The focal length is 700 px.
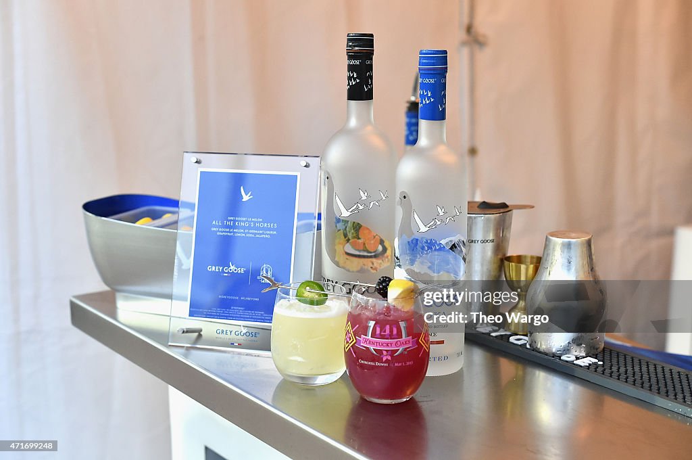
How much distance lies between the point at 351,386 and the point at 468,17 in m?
1.52

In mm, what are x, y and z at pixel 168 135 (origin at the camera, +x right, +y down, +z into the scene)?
(-407, -216, 1597)

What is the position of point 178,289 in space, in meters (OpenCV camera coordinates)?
(-0.23, 0.08, 0.94)

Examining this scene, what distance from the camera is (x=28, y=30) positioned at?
55.7 inches

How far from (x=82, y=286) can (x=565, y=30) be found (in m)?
1.61

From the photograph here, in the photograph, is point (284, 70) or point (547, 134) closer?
point (284, 70)

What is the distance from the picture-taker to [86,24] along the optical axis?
147 cm

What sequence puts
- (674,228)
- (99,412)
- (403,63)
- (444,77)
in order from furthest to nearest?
(674,228) > (403,63) > (99,412) > (444,77)

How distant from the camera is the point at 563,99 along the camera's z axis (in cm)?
222

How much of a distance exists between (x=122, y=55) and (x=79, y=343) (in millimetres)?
641

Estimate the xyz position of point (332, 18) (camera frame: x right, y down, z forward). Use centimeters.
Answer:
(-4, -53, 176)

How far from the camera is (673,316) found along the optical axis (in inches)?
92.9

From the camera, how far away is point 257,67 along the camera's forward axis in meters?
1.69

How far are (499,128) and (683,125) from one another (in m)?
0.69

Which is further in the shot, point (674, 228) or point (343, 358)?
point (674, 228)

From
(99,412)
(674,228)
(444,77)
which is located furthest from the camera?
(674,228)

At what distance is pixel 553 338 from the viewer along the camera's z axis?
0.89 meters

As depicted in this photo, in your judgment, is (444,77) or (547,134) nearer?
(444,77)

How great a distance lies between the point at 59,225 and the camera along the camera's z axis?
150cm

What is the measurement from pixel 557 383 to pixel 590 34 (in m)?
1.68

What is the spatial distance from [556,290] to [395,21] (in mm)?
1204

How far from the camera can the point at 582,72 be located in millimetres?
2232

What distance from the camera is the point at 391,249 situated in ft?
2.93
